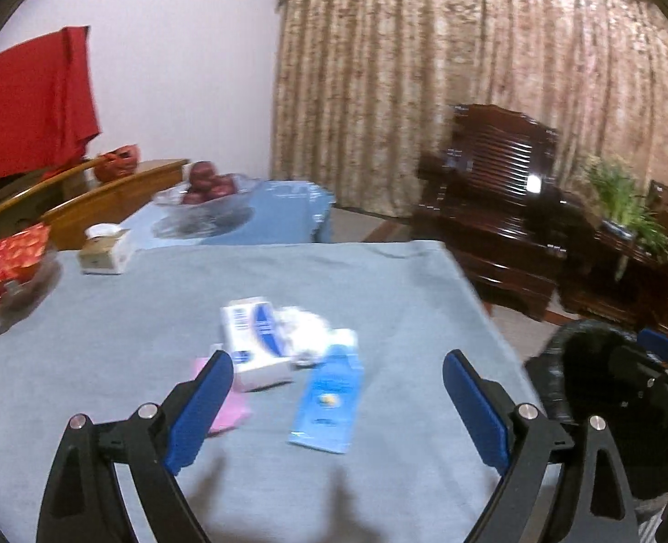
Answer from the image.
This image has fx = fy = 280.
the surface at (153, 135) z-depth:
1.31 metres.
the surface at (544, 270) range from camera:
1.03 metres.
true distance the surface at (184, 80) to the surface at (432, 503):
2.13 metres.
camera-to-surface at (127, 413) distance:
0.20 metres.
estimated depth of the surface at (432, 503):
0.15 metres.
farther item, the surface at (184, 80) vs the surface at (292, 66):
The surface at (292, 66).
